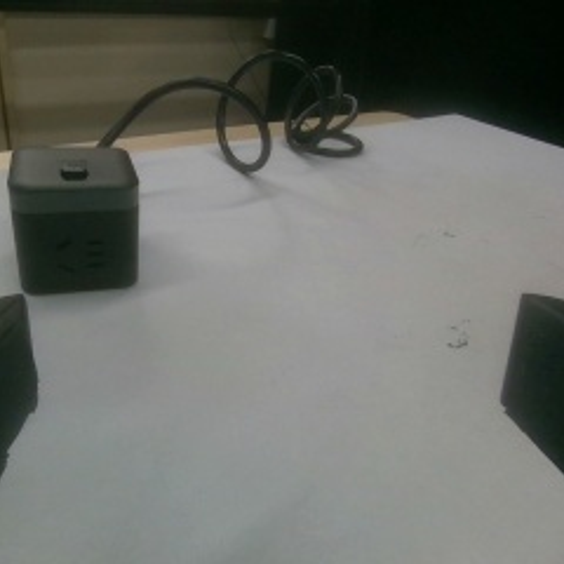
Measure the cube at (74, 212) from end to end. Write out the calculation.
Physical span ~ 7.7 cm
Edges: (69, 147), (81, 290)
Span in the image = sqrt((81 - 69)**2 + (290 - 147)**2) = 144 px
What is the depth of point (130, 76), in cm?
151.2
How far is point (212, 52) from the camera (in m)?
1.610
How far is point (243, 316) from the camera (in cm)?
25.7
